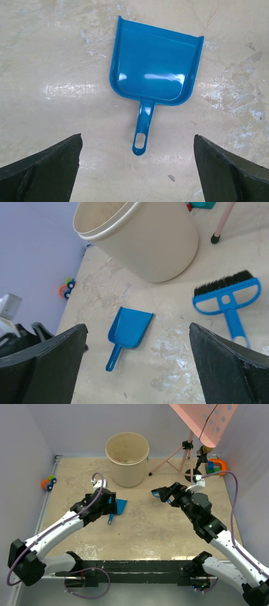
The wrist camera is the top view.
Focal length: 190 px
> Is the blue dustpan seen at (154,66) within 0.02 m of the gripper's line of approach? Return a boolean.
false
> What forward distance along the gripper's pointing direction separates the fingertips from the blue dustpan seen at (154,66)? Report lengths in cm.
around 15.1 cm
